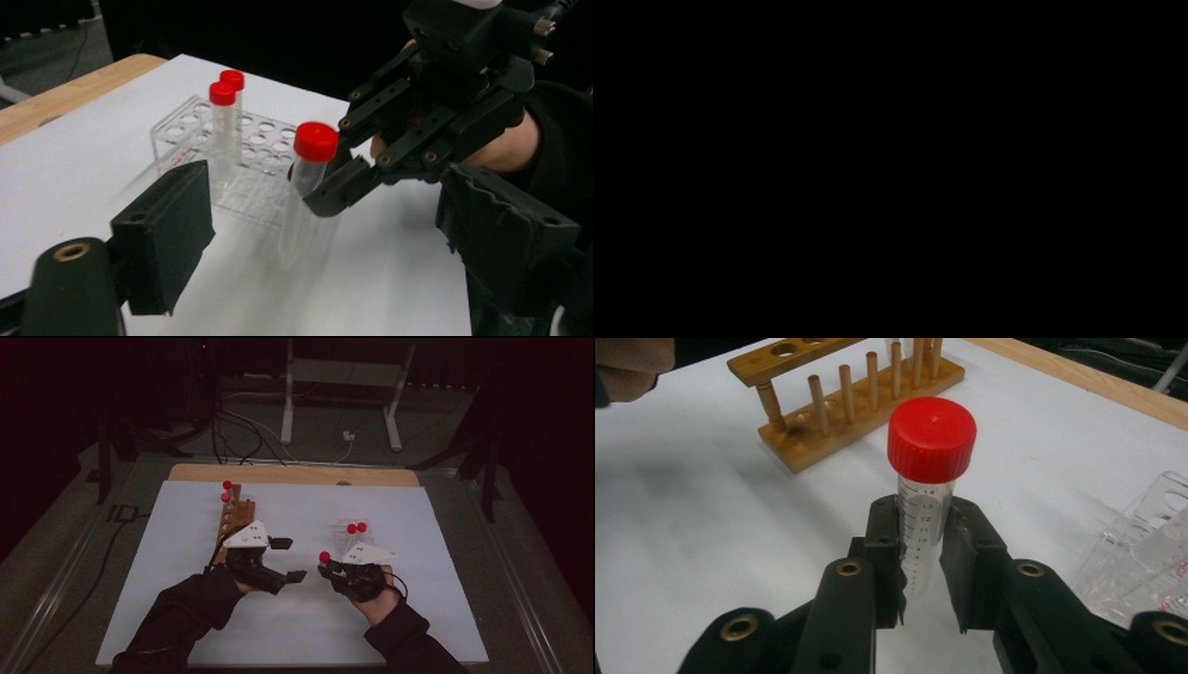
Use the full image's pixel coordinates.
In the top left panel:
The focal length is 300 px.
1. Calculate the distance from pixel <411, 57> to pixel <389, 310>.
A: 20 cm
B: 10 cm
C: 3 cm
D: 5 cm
A: 20 cm
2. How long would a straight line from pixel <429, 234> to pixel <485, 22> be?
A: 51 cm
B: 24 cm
B: 24 cm
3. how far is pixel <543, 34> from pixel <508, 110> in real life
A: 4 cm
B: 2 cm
A: 4 cm
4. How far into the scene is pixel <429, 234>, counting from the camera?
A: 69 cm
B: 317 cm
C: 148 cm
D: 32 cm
D: 32 cm
